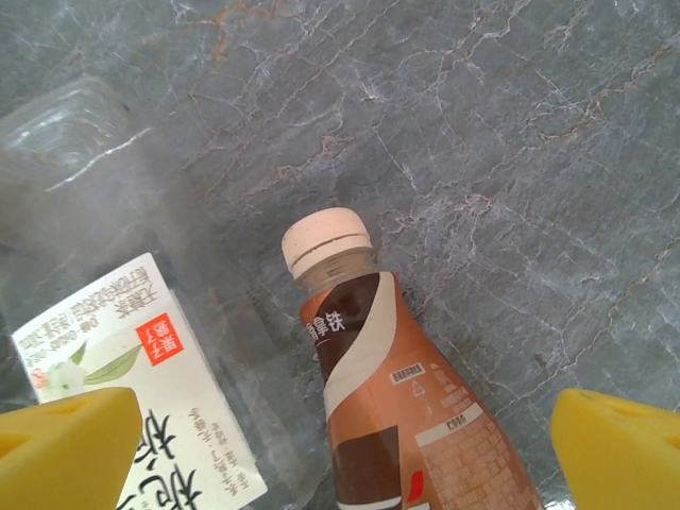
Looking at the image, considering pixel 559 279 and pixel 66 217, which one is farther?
pixel 66 217

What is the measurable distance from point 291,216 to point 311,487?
11.0 cm

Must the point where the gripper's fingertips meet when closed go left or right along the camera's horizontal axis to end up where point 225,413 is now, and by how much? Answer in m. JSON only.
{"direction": "left", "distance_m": 0.035}

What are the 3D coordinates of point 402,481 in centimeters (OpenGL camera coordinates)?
(1.5, -6.1, -11.0)

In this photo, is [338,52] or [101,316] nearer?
[101,316]

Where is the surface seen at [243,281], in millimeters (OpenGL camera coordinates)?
(-43, -13, -177)

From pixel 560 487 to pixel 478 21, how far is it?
193 mm

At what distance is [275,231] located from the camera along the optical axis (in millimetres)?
178

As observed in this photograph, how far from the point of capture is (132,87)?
0.20m

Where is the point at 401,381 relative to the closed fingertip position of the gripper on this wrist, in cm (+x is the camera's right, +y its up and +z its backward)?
(1.6, -0.3, -2.9)

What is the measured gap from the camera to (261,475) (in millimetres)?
120

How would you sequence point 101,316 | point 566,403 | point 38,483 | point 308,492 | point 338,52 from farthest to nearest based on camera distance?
point 338,52 → point 308,492 → point 101,316 → point 566,403 → point 38,483

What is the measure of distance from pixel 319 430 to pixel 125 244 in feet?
0.38

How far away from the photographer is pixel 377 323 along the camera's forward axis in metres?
0.13

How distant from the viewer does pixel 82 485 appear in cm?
7.5

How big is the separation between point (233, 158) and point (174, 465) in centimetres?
12.2

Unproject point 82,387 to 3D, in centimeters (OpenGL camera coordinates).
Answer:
(-8.0, -4.2, -12.6)

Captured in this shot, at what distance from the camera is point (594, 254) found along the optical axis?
0.16m

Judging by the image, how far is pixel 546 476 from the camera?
155 mm

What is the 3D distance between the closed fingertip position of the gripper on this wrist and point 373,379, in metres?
0.03

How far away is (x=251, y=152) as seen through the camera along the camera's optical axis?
18.4 cm

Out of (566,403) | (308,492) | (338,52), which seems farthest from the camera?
(338,52)

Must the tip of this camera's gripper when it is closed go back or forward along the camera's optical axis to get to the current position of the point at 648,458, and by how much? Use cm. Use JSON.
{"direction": "back", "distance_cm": 2.8}

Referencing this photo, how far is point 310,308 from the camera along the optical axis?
139 millimetres

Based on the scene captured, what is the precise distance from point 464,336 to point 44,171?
0.671 feet

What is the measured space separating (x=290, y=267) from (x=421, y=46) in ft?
0.38

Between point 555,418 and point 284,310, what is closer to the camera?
point 555,418
